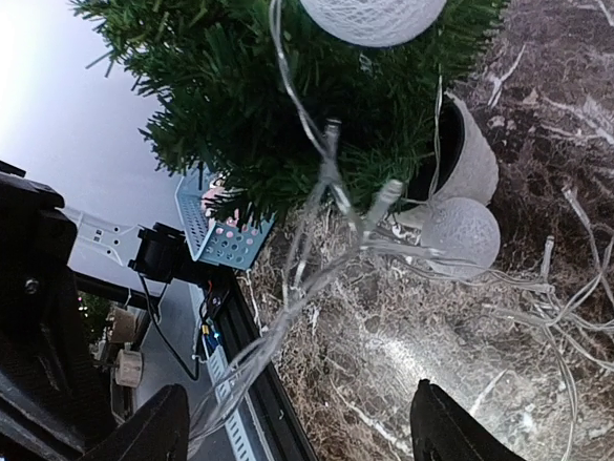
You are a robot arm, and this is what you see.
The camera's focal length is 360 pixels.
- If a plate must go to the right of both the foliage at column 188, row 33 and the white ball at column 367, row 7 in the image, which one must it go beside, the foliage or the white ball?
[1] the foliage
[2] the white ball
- [2]
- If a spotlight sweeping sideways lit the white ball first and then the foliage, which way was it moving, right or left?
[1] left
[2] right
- [1]
